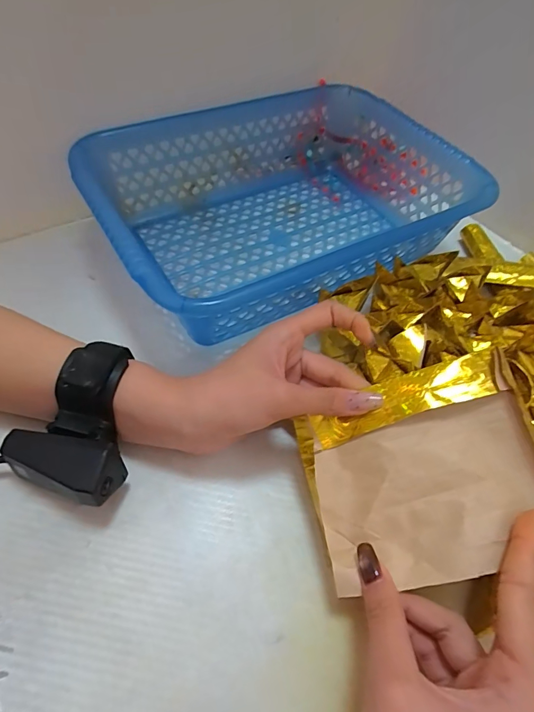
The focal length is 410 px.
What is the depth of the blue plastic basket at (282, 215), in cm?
38.4
